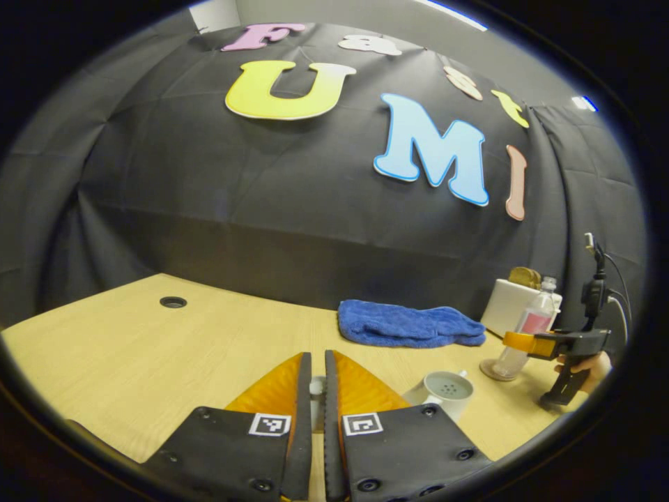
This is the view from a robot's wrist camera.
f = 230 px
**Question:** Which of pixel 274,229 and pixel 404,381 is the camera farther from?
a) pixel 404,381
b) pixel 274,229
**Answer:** b) pixel 274,229

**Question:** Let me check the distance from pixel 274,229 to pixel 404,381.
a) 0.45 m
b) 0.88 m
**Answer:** a) 0.45 m

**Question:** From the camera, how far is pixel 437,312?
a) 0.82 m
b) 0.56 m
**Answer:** b) 0.56 m

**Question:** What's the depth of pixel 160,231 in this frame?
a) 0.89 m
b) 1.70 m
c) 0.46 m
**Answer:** c) 0.46 m

